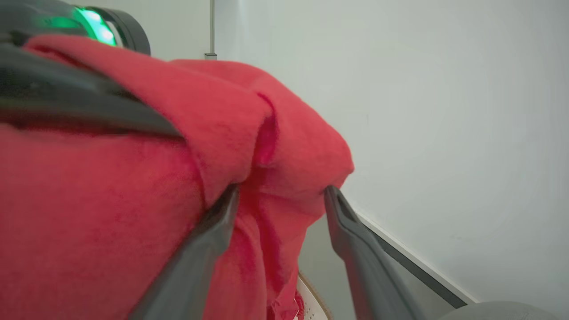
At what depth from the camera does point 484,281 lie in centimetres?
51.3

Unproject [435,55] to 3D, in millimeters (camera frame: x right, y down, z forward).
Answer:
(333, -265, 452)

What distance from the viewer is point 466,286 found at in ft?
1.813

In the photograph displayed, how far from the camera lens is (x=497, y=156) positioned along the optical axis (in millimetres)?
425

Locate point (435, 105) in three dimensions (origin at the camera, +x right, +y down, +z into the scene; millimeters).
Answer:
(350, -166, 483)

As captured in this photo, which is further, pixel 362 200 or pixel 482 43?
pixel 362 200

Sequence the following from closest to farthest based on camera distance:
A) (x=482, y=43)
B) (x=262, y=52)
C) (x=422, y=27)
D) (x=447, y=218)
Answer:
(x=482, y=43) → (x=422, y=27) → (x=447, y=218) → (x=262, y=52)

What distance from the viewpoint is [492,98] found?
0.403m

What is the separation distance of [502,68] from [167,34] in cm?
86.2

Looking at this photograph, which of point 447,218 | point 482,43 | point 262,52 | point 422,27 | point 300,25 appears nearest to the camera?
point 482,43

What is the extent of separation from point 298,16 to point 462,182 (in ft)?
2.228

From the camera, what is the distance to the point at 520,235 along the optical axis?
16.97 inches

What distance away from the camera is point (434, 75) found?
1.531ft

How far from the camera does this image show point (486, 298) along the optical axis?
1.654 feet

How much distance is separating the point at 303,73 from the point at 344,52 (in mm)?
171

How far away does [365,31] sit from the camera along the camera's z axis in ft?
1.796

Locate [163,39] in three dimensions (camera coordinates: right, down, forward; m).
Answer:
(-0.375, -0.435, 0.661)

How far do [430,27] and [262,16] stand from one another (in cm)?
60.5

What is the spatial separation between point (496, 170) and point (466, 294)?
1.158ft

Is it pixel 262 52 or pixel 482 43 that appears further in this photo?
pixel 262 52

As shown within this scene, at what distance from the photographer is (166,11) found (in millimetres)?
629

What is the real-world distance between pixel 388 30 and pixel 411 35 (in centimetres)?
5.8

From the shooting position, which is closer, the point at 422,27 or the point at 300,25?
the point at 422,27
